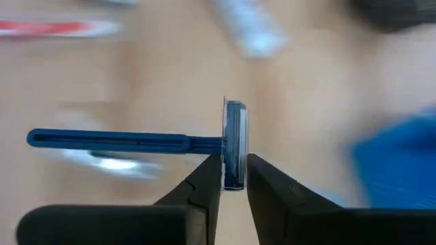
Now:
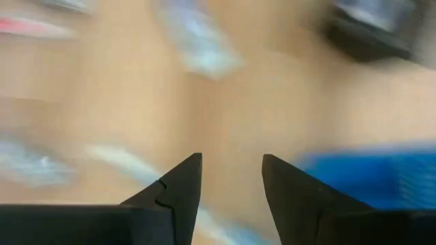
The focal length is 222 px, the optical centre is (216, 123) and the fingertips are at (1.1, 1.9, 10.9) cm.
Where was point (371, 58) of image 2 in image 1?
[394, 28]
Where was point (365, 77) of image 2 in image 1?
[392, 47]
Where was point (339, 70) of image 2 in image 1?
[369, 42]
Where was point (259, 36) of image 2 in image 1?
[297, 13]
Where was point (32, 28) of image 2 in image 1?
[82, 27]
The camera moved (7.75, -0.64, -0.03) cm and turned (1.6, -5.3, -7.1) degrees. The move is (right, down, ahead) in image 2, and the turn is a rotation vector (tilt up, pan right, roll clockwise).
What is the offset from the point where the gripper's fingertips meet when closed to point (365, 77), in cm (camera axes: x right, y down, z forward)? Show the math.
Match in image 1: (392, 47)
Lens distortion: small
Without the rotation = (392, 47) rotated by (-1.6, 5.3, 7.1) degrees = (435, 73)
Parallax in x = 435 - 365 = 70 px
Pixels from centre = 435 - 216 = 219 px
Depth = (focal length × move right - pixels from centre × move ahead) / parallax = (222 × 7.75 - 219 × (-0.03)) / 70 = (1720.5 - (-6.57)) / 70 = 1727.07 / 70 = 24.7 cm
Right of the camera ≈ 16.8 cm
Down from the camera ≈ -5.1 cm
Offset = (right, down, depth) - fingertips = (16.8, -5.1, 24.7) - (1.1, 1.9, 10.9) = (15.7, -7.0, 13.8) cm
Between the fingers? no
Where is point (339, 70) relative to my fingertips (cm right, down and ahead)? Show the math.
Match in image 1: (369, 42)
Lens distortion: small
Without the rotation = (369, 42) rotated by (-1.6, 5.3, 7.1) degrees = (409, 65)
Parallax in x = 409 - 339 = 70 px
Pixels from centre = 409 - 216 = 193 px
Depth = (focal length × move right - pixels from centre × move ahead) / parallax = (222 × 7.75 - 193 × (-0.03)) / 70 = (1720.5 - (-5.79)) / 70 = 1726.29 / 70 = 24.7 cm
Right of the camera = (x - centre x) × depth / focal length = (339 - 216) × 24.7 / 222 = 13.7 cm
Down from the camera = (y - centre y) × depth / focal length = (70 - 123) × 24.7 / 222 = -5.9 cm
Offset = (right, down, depth) - fingertips = (13.7, -5.9, 24.7) - (1.1, 1.9, 10.9) = (12.6, -7.8, 13.8) cm
Between the fingers? no
